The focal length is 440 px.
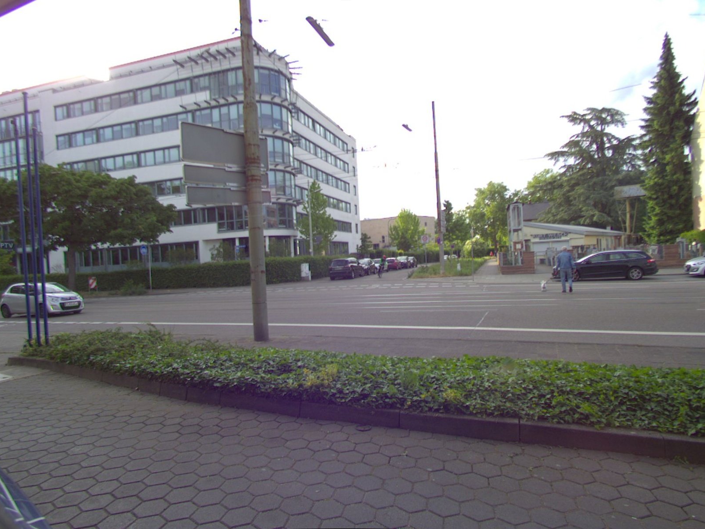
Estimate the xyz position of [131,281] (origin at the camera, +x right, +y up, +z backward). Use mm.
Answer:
(-17750, -1326, -35064)

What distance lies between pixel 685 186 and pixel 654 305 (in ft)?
111

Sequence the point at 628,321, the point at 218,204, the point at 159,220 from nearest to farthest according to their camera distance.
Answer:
1. the point at 218,204
2. the point at 628,321
3. the point at 159,220

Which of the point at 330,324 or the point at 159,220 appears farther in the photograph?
the point at 159,220

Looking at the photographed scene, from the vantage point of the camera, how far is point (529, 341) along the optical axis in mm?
8819

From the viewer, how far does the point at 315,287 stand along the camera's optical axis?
29.7m

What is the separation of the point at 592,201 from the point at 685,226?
30768 mm

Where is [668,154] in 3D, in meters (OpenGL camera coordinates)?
(27.30, 9.29, -38.24)

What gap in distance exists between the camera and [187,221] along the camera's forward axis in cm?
4653

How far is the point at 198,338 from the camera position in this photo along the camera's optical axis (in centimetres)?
1068

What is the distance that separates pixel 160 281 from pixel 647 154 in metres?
43.6

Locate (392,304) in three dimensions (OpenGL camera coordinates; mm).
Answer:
(1425, -1414, -15828)

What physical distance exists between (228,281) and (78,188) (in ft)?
38.1

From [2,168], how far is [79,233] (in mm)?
29291

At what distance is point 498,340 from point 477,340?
758 mm

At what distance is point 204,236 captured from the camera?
139ft

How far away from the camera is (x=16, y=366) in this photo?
767 centimetres

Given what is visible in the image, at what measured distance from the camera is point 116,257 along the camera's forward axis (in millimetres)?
54830

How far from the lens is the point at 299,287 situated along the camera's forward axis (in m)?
30.2

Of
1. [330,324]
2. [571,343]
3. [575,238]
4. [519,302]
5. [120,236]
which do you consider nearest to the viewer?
[571,343]

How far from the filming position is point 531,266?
28.2 meters

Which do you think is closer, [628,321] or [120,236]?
[628,321]
